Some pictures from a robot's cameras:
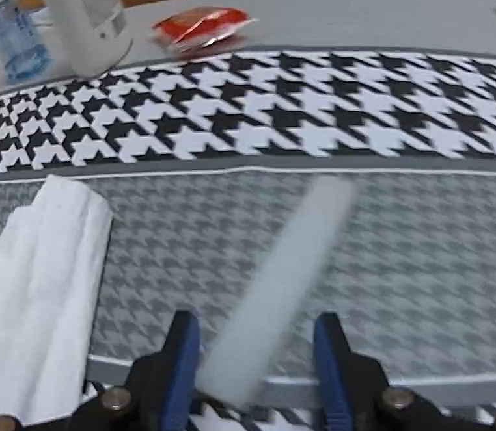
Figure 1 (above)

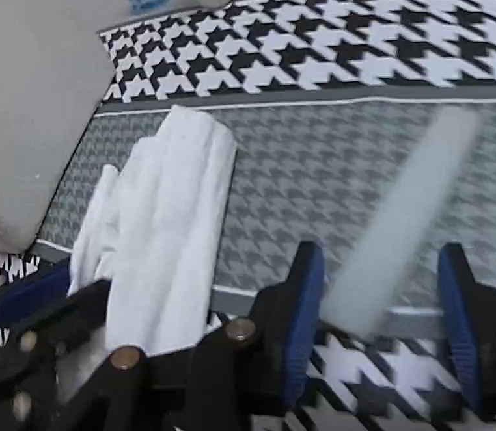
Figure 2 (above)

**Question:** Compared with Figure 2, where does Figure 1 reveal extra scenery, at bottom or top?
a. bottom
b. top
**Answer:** b

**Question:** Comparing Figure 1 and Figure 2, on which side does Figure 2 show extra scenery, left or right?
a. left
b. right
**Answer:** a

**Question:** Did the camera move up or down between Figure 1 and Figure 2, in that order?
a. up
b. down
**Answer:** b

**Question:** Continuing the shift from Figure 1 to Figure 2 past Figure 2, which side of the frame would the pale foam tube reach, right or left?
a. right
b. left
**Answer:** a

